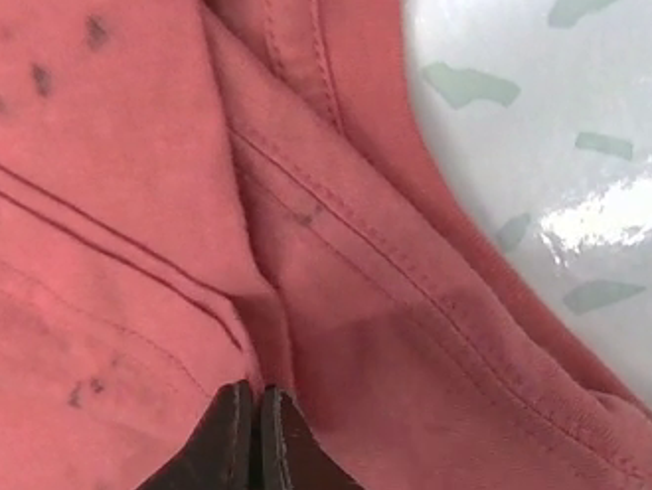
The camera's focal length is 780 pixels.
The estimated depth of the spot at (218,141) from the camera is 5.9 inches.
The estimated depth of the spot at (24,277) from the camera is 6.7 inches.
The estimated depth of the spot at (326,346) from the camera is 6.4 inches.
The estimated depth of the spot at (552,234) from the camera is 6.3 inches.
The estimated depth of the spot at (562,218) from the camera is 6.3 inches.
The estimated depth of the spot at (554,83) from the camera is 6.0 inches.
